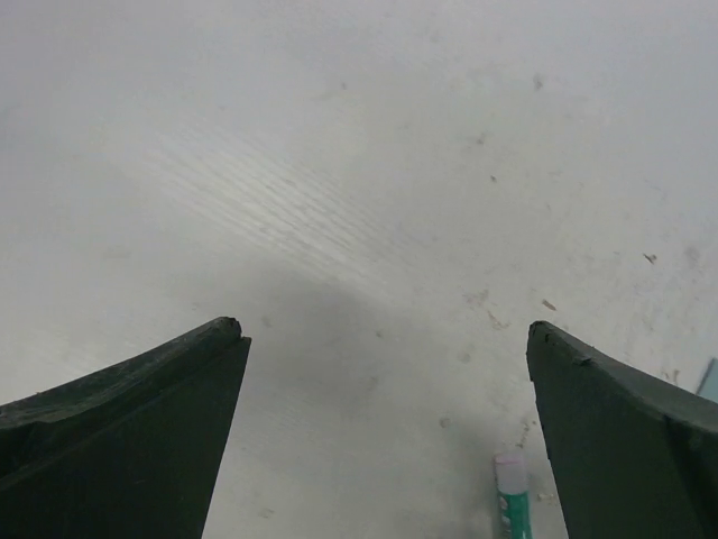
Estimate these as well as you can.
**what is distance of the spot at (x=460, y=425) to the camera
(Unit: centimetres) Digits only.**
32.6

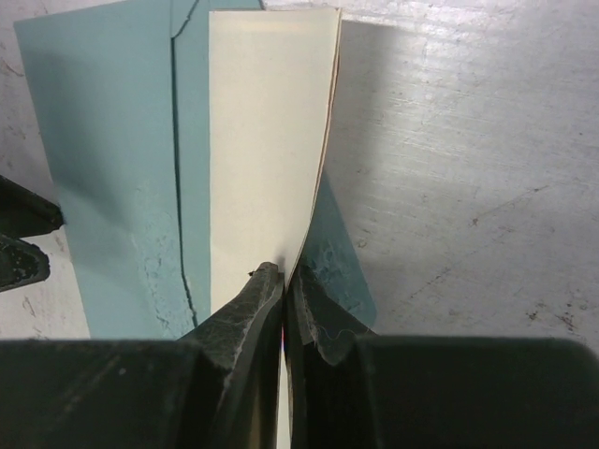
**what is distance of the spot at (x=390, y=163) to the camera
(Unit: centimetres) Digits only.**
12.5

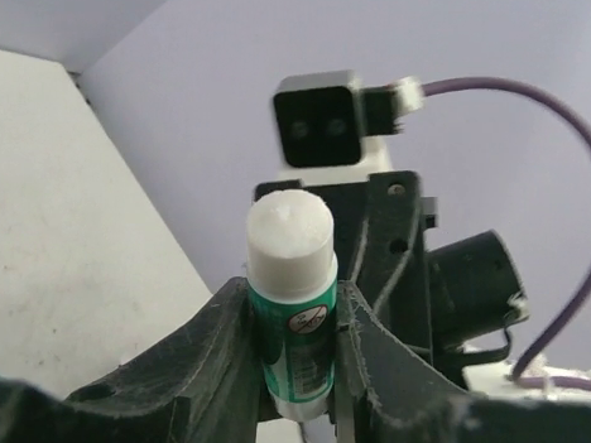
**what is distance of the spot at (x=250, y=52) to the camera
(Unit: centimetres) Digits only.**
84.0

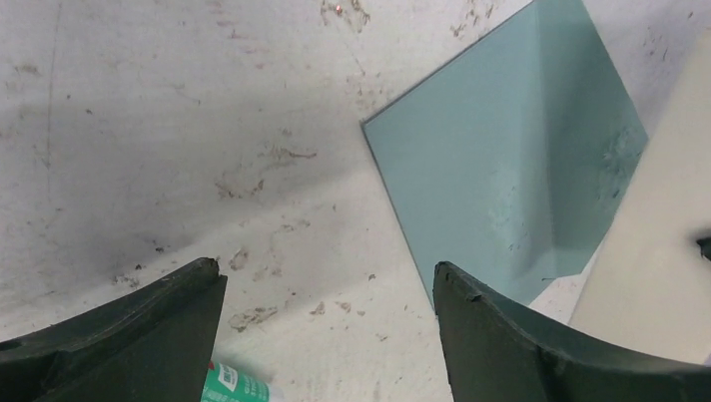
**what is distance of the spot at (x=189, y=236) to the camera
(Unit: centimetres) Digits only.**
15.9

